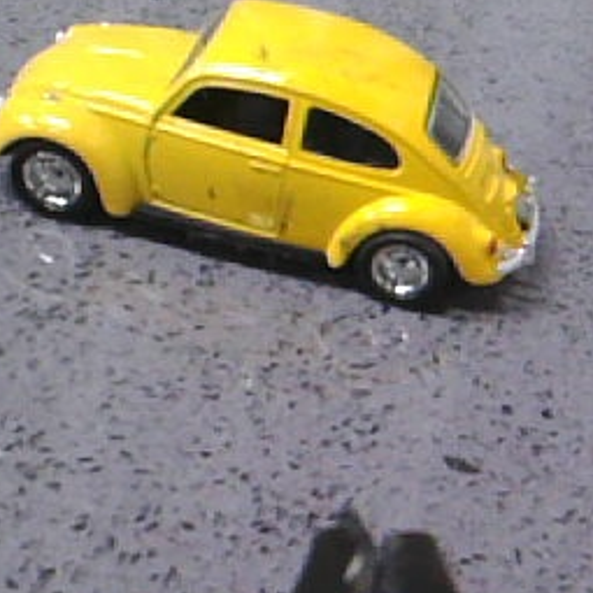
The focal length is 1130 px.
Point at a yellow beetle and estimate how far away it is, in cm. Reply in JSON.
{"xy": [296, 126], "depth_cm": 20.7}
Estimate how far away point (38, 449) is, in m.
0.175
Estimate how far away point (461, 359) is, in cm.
21.3
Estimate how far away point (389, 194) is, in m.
0.211
